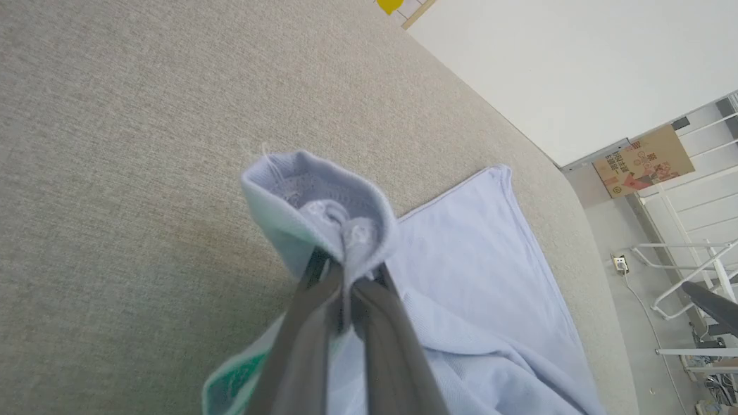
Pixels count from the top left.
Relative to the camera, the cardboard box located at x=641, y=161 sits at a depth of 101.2 inches.
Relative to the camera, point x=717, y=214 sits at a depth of 113.6 inches.
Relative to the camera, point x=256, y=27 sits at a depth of 9.0 inches.
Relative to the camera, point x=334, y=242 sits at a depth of 3.5 inches.
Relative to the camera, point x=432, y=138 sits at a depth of 13.4 inches.
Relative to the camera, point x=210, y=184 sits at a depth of 6.7 inches.
